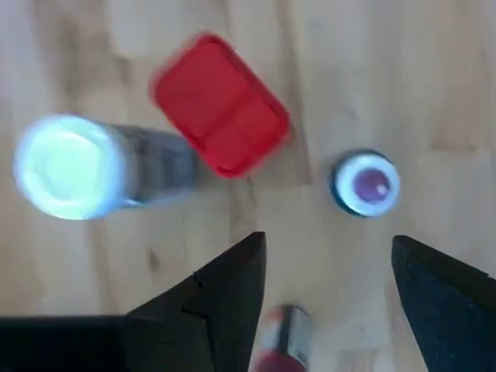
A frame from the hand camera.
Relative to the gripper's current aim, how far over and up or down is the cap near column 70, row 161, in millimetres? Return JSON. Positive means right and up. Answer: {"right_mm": -106, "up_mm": 19}
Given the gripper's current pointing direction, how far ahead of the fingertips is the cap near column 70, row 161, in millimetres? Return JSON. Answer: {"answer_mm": 38}
